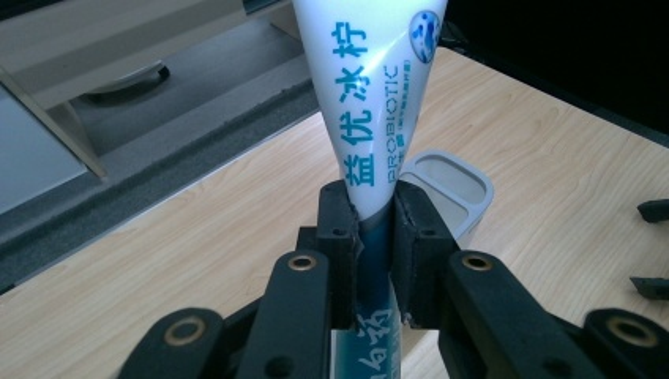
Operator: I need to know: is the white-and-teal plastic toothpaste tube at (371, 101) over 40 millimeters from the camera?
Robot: yes
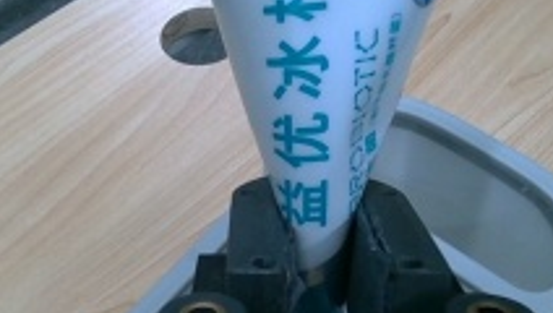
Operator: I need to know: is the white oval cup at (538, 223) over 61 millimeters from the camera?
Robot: yes
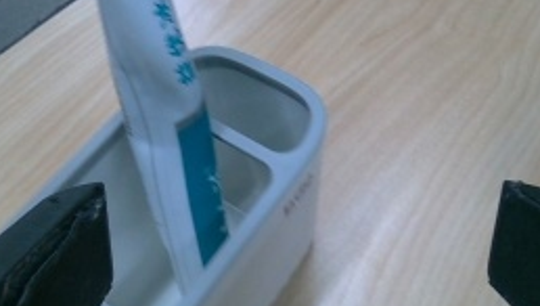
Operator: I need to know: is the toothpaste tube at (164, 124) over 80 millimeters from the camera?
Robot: yes
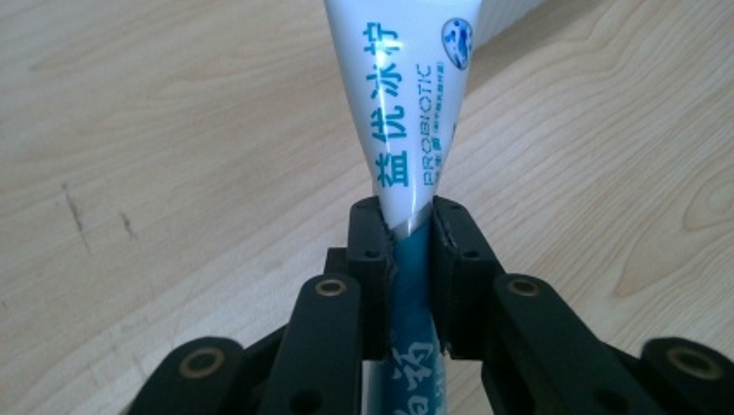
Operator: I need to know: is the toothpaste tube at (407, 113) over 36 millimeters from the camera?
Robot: yes
